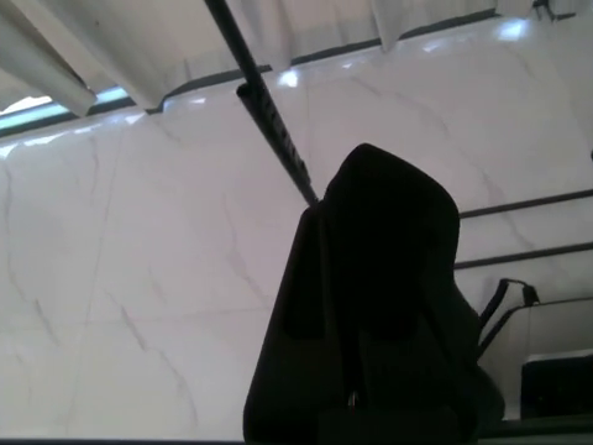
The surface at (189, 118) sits 1.56 m from the camera.
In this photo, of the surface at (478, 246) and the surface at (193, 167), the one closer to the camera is the surface at (478, 246).
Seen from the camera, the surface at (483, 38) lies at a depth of 1.33 m.
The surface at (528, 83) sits 1.22 m from the camera.
